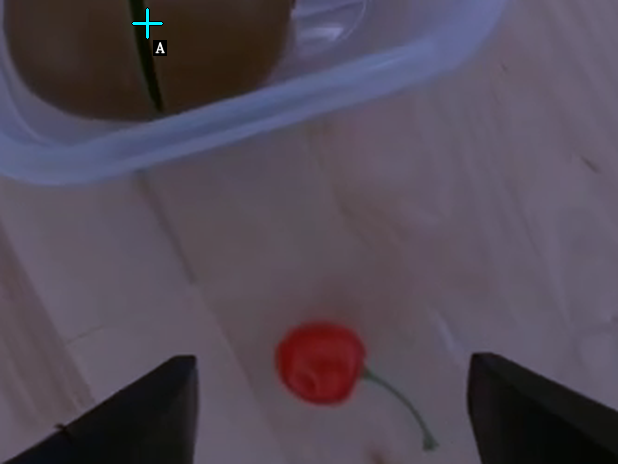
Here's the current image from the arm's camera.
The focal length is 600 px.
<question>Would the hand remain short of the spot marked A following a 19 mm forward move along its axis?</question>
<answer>yep</answer>
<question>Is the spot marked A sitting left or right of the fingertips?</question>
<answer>left</answer>
